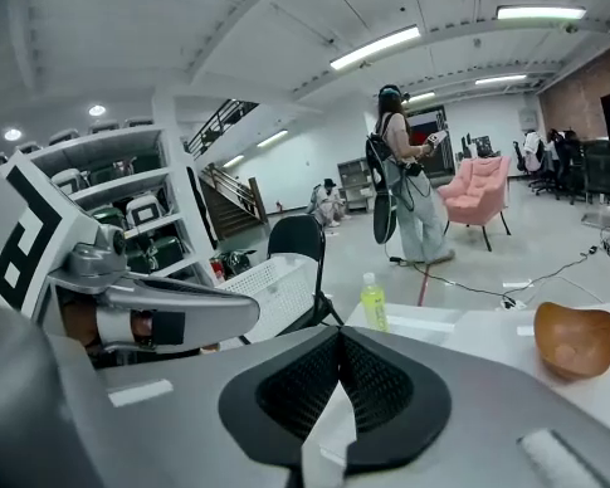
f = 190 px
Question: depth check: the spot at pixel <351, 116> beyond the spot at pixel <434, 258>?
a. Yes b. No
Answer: a.

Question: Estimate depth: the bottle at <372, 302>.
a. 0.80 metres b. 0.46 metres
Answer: b.

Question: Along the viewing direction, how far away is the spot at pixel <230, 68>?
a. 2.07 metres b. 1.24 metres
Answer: a.

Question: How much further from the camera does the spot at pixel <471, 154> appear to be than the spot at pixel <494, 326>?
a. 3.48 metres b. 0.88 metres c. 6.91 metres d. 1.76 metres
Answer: d.

